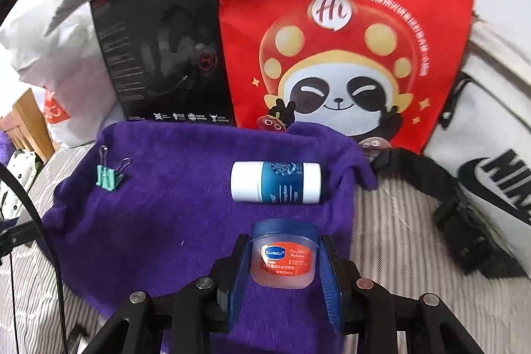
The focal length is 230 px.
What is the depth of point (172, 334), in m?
0.051
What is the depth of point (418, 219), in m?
0.199
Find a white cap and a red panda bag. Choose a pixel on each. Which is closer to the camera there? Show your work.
White cap: at (246, 173), depth ≈ 18.7 cm
Red panda bag: at (354, 29), depth ≈ 15.1 cm
Depths: 15.1 < 18.7
Closer: red panda bag
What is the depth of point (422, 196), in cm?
21.7
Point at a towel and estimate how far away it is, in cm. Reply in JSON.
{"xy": [153, 235], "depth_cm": 18.4}
